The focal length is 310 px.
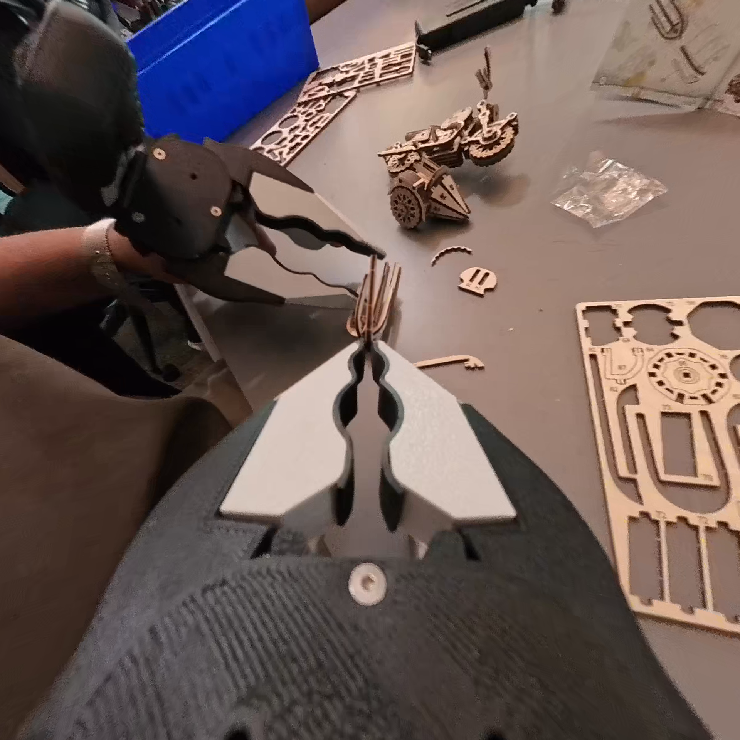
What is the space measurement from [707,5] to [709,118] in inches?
2.78

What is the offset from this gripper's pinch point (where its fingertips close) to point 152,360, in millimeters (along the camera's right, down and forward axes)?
(-883, -25, 1107)

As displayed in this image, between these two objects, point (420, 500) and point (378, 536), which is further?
point (378, 536)

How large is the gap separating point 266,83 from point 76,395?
0.510 metres

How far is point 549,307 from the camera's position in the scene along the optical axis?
21.2 centimetres

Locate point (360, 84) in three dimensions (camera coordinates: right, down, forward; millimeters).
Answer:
(-13, -382, 416)

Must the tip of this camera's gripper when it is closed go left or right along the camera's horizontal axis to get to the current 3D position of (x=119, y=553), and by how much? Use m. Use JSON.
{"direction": "left", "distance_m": 0.129}

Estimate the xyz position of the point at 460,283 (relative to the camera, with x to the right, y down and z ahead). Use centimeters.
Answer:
(7.0, -6.7, 24.1)

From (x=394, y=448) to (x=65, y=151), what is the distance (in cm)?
16.9

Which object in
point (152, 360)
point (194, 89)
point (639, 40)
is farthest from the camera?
point (152, 360)

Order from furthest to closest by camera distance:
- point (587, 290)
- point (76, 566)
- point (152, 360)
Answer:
point (152, 360), point (587, 290), point (76, 566)

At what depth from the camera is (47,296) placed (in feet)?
0.838

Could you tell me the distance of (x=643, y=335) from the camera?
18.8cm

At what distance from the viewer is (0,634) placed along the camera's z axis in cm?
12.2

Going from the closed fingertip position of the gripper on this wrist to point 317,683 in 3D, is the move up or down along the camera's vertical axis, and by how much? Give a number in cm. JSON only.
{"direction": "down", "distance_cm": 5.5}

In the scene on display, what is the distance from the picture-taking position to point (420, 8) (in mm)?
486

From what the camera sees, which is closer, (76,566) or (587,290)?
(76,566)

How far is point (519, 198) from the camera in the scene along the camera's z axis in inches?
10.29

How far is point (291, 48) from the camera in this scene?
1.478ft

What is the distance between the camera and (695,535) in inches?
5.62

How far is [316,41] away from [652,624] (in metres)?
0.827

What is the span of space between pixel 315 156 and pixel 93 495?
15.80 inches

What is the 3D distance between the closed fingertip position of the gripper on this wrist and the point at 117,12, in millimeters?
1167

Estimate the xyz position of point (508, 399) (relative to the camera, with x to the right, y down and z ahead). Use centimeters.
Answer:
(8.6, 1.8, 19.3)

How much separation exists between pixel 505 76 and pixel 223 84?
36.9 centimetres

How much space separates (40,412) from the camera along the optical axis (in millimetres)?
190

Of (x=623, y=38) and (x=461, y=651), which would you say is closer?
(x=461, y=651)
